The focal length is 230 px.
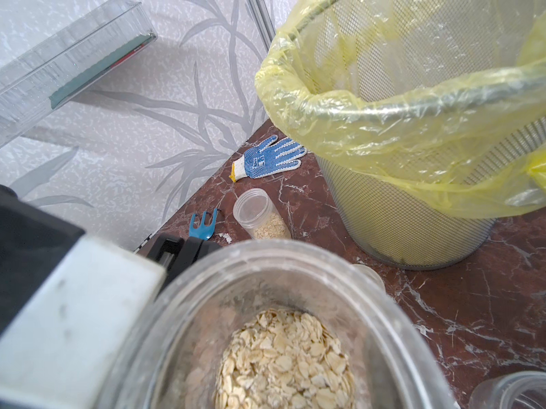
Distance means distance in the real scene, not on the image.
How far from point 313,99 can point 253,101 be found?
669 millimetres

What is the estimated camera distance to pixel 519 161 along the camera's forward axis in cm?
16.4

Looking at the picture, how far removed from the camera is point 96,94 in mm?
533

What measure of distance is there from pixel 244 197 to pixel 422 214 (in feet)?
0.856

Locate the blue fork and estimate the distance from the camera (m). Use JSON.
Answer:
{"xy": [203, 226], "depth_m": 0.552}

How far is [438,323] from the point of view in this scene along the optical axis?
0.961ft

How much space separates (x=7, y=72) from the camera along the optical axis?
437 mm

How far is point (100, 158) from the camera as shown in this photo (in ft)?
1.916

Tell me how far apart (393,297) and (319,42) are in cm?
34.0

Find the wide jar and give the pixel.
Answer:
(275, 283)

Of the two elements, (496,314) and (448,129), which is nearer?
(448,129)

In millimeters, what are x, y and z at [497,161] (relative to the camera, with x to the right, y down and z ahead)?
(159, -28, 161)

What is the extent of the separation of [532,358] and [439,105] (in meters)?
0.309

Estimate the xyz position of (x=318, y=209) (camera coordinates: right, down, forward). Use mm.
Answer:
(93, 10, 467)

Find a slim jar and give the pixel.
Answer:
[257, 212]

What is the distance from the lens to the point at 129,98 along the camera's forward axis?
0.573 meters

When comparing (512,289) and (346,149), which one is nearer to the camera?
(346,149)

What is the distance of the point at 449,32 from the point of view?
28.1 centimetres

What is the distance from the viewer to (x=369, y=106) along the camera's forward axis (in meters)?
0.137
